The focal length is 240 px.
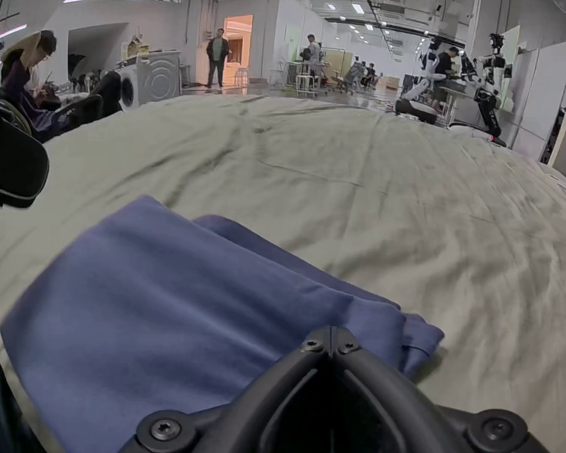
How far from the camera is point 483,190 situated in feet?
1.031

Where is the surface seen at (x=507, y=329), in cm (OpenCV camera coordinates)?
(16.8, 8.3, 11.8)

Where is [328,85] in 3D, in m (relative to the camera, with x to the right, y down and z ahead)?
(1.069, -3.770, 5.664)

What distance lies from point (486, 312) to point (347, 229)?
146 millimetres

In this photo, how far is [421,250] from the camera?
0.197 metres

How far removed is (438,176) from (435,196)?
90 millimetres

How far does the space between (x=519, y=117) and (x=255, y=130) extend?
3658mm

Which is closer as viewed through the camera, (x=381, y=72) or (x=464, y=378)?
(x=464, y=378)

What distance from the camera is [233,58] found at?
6142mm

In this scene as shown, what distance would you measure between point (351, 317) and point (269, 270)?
0.056 meters

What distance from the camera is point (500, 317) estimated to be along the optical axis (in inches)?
5.05

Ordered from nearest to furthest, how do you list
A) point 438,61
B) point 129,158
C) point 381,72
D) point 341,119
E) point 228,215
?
point 228,215
point 129,158
point 341,119
point 438,61
point 381,72

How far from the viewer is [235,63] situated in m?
6.109

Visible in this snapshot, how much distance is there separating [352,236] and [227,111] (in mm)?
619

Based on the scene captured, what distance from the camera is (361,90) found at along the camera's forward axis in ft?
18.184

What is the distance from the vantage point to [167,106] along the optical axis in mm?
819

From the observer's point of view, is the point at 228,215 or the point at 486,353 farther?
the point at 228,215

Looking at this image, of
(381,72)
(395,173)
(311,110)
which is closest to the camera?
(395,173)

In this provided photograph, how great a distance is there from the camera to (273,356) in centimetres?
11.9

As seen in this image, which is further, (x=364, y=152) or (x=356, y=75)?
(x=356, y=75)

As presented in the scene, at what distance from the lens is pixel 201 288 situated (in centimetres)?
13.9

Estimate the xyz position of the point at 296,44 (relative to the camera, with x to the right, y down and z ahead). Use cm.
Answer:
(13.7, -525.5, 577.0)

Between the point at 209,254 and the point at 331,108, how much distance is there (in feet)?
2.635
